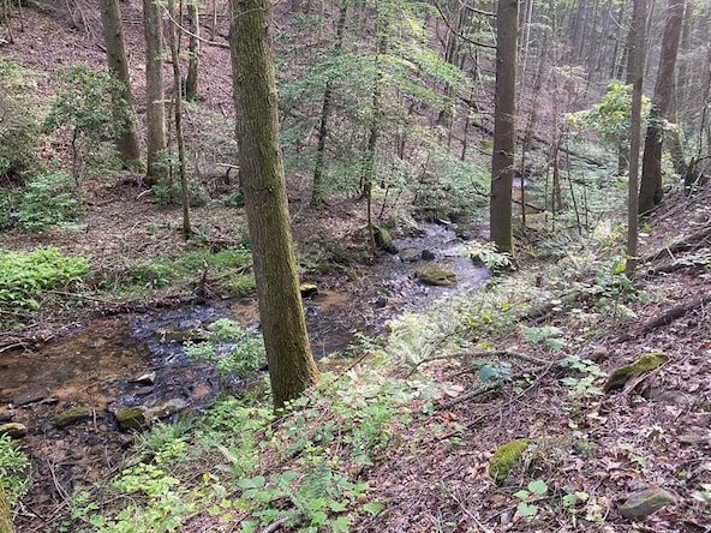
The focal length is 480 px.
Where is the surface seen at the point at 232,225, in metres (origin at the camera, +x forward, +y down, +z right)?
(12.81, -1.11, -3.30)

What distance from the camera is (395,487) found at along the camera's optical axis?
3140 mm

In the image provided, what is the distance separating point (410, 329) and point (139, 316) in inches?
236

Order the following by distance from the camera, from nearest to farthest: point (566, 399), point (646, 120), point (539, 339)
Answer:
point (566, 399) < point (539, 339) < point (646, 120)

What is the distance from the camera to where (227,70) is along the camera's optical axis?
20.9 m

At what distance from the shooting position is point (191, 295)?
10165mm

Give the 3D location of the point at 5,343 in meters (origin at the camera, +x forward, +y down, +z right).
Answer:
(7.99, 1.30, -5.89)

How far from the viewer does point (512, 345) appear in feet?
15.4

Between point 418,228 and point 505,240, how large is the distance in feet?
22.4

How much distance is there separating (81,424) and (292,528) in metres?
4.70

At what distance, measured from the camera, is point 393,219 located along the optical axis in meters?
14.7

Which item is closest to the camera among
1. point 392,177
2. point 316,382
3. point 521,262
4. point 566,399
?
point 566,399

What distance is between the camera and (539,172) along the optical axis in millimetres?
17055

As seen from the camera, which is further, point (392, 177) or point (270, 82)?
point (392, 177)

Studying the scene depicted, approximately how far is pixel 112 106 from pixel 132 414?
31.1ft

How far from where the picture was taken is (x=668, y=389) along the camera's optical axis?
3.09 meters

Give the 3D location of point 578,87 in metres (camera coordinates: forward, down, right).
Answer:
(14.79, -5.49, 6.80)

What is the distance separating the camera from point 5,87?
10.4 m

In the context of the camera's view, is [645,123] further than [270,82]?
Yes

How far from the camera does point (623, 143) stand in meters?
10.6

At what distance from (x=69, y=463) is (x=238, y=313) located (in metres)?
4.48

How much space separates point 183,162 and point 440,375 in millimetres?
9036

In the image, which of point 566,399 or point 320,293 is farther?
point 320,293
